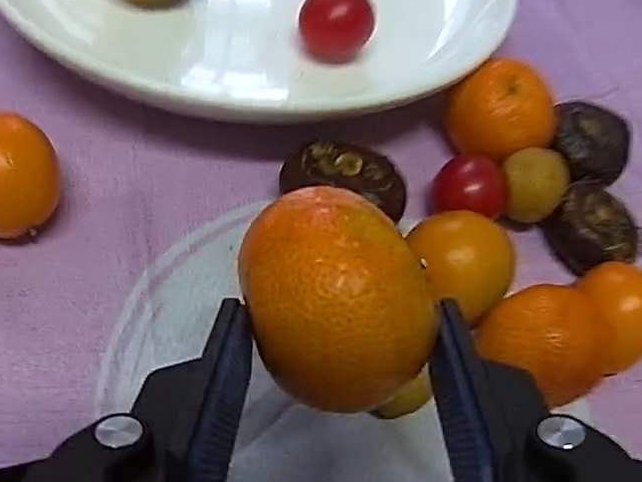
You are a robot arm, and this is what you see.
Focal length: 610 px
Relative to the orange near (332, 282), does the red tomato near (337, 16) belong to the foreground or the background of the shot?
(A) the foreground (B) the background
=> (B) the background
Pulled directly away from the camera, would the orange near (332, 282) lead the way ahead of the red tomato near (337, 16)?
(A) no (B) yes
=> (A) no
